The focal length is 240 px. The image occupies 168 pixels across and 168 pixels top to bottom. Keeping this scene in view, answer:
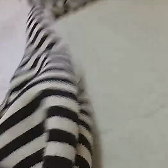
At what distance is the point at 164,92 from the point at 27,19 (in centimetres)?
19.8

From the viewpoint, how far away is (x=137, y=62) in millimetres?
242

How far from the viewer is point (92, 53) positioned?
25.7 centimetres

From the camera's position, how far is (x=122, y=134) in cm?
18.9

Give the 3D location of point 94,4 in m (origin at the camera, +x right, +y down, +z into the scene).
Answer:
(0.017, -0.115, 0.334)

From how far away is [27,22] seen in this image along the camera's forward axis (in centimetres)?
30.2

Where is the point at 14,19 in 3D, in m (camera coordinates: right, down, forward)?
(-0.091, -0.092, 0.316)

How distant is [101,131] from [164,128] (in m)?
0.052

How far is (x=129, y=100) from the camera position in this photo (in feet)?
0.691

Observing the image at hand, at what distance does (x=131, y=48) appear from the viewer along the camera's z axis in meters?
0.258

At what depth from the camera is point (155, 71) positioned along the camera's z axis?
0.756 ft

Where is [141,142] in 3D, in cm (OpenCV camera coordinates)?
(4.5, 4.4, 18.1)

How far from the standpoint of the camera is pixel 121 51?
0.256 m

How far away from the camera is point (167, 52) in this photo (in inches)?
9.75
